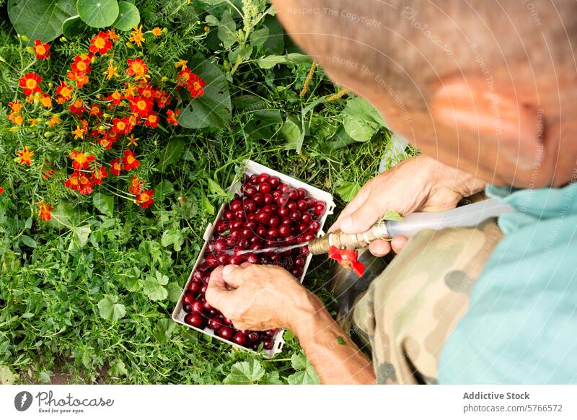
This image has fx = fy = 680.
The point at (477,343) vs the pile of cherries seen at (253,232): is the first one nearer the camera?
Yes.
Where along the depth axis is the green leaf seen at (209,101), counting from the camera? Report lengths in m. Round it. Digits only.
0.91
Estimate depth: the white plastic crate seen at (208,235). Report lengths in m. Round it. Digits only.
0.97
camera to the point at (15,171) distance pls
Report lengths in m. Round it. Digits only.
0.85
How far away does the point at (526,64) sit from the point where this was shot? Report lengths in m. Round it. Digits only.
0.68
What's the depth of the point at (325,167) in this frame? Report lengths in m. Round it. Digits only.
1.03
